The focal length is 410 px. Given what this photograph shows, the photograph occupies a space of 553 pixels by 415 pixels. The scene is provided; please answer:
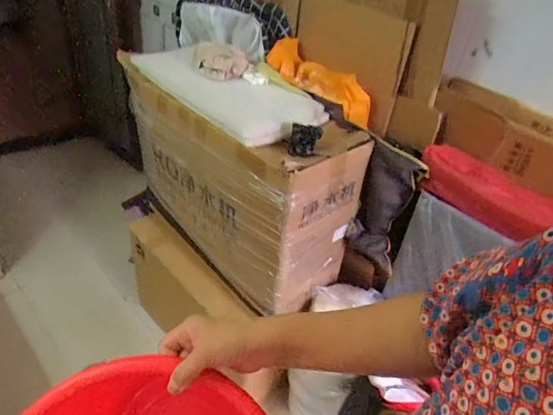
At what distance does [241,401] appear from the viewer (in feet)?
1.432

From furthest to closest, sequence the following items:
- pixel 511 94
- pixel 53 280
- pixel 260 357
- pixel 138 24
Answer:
pixel 138 24
pixel 53 280
pixel 511 94
pixel 260 357

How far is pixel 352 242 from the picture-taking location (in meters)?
1.124

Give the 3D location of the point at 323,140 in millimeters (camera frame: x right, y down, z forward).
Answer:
(103, -146, 899)

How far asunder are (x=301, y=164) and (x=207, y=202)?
0.359 m

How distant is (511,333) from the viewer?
0.886 ft

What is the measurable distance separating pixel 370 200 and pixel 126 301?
4.025 feet

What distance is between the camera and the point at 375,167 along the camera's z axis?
0.972 metres

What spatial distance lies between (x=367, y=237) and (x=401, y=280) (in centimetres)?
14.0

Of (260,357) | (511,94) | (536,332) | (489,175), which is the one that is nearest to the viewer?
(536,332)

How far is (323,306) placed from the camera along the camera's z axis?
44.66 inches

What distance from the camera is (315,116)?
100.5 cm

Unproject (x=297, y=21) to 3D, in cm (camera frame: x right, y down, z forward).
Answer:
(8.3, -74.2, 164.7)

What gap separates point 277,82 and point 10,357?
1.485 m

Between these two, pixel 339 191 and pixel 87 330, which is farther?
pixel 87 330

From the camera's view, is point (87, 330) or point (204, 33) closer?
point (204, 33)

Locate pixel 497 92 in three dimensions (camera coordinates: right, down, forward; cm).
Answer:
(51.3, -26.7, 95.8)

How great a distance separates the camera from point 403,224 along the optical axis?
1.037 meters

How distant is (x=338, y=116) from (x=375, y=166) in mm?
146

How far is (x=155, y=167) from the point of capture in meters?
1.315

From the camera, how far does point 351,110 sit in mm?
1123

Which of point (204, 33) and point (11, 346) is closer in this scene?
point (204, 33)

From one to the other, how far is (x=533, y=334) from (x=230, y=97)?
3.126 feet
